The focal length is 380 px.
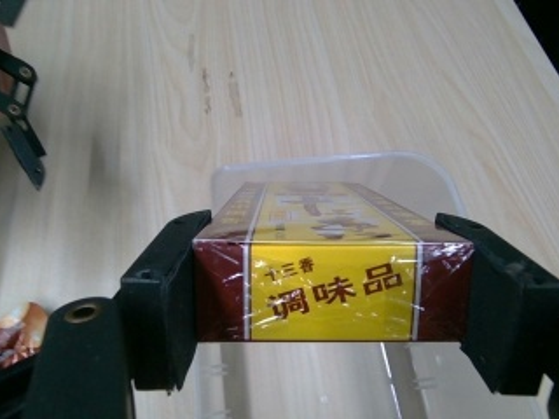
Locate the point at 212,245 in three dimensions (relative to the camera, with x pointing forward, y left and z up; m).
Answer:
(0.077, 0.014, -0.007)

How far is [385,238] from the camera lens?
0.080m

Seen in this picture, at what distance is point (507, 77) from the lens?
36.3cm

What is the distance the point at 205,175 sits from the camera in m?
0.296

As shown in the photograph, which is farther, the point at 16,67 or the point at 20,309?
the point at 20,309

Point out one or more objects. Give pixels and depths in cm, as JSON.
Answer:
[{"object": "yellow-and-maroon box", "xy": [334, 292], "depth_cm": 7.8}]

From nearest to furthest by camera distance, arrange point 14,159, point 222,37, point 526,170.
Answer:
point 14,159 < point 526,170 < point 222,37

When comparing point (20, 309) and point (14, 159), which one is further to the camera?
point (14, 159)

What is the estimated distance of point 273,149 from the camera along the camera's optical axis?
0.311m

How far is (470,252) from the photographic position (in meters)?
0.077

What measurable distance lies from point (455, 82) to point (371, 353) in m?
0.262

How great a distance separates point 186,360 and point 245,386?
17.8 cm

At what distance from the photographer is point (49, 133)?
1.002ft

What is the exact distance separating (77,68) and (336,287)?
34.9 centimetres

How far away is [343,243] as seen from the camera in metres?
0.077

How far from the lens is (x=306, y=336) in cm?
8.0

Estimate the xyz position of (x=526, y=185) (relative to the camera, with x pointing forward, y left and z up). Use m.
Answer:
(0.311, -0.206, 0.020)

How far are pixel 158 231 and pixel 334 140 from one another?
15.9 centimetres
